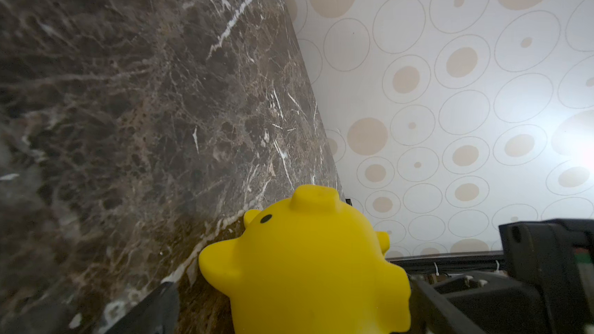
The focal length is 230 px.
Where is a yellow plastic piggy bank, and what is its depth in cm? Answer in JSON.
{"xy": [315, 290], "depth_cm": 10.7}
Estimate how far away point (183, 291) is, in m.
0.13
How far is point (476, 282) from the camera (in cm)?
14.0
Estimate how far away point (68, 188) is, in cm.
8.9
